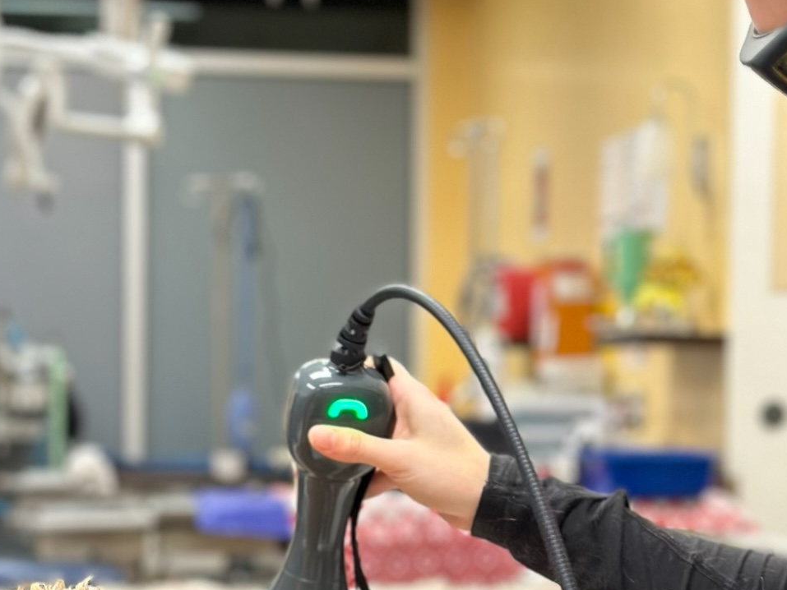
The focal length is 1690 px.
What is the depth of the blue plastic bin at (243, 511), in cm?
452.7
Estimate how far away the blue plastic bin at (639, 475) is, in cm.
387.7
